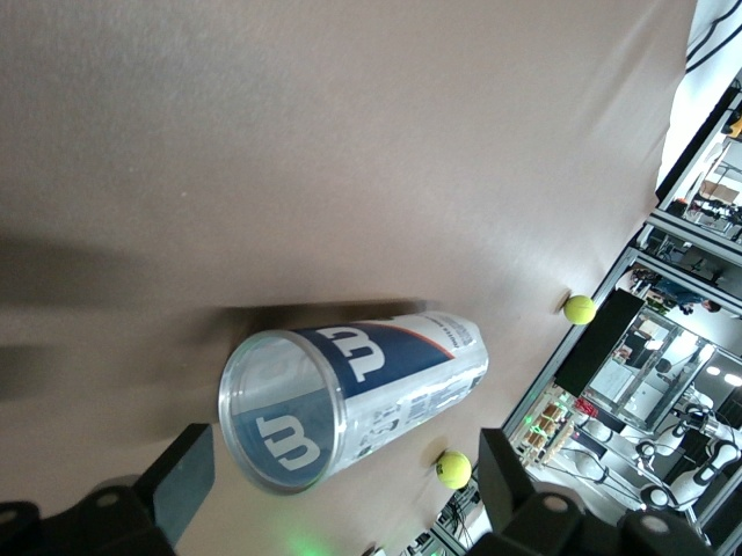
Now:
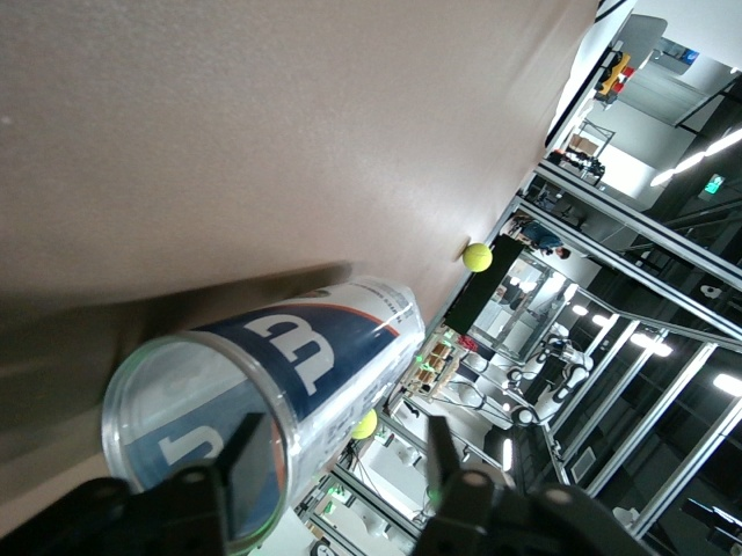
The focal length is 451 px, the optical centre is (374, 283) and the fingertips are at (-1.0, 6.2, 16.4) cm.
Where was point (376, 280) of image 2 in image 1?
[442, 315]
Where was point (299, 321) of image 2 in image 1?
[360, 332]
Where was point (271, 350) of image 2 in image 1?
[333, 347]
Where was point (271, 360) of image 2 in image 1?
[332, 354]
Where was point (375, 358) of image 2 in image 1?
[424, 371]
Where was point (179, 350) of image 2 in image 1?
[273, 347]
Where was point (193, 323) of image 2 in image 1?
[284, 328]
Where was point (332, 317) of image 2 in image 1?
[388, 334]
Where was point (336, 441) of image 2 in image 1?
[381, 426]
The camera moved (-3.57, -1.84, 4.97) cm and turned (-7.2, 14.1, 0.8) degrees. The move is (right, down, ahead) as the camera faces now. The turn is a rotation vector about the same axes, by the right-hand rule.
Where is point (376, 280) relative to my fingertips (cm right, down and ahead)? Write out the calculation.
In image 1: (442, 315)
Lens distortion: small
Without the rotation = (442, 315) rotated by (7.2, -14.1, -0.8) degrees = (330, 258)
Parallax in x = 330 - 376 = -46 px
Pixels from centre = 330 - 374 = -44 px
Depth = (focal length · move right - pixels from centre · move ahead) / parallax = (451 · (-3.57) - (-44) · 4.97) / (-46) = (-1610.07 - (-218.68)) / (-46) = -1391.39 / (-46) = 30.2 cm
Right of the camera = (x - centre x) · depth / focal length = (376 - 374) · 30.2 / 451 = 0.1 cm
Down from the camera = (y - centre y) · depth / focal length = (280 - 283) · 30.2 / 451 = -0.2 cm
Offset = (right, down, depth) - fingertips = (0.1, -0.2, 30.2) - (-1.0, 6.2, 16.4) = (1.1, -6.4, 13.8) cm
Between the fingers? no
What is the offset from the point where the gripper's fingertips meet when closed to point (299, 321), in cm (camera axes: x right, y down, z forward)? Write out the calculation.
In image 1: (360, 332)
Lens distortion: small
Without the rotation = (360, 332) rotated by (7.2, -14.1, -0.8) degrees = (246, 277)
Parallax in x = 246 - 299 = -53 px
Pixels from centre = 246 - 374 = -128 px
Depth = (focal length · move right - pixels from centre · move ahead) / parallax = (451 · (-3.57) - (-128) · 4.97) / (-53) = (-1610.07 - (-636.16)) / (-53) = -973.91 / (-53) = 18.4 cm
Right of the camera = (x - centre x) · depth / focal length = (299 - 374) · 18.4 / 451 = -3.1 cm
Down from the camera = (y - centre y) · depth / focal length = (321 - 283) · 18.4 / 451 = 1.6 cm
Offset = (right, down, depth) - fingertips = (-3.1, 1.6, 18.4) - (-1.0, 6.2, 16.4) = (-2.1, -4.6, 2.0) cm
Between the fingers? no
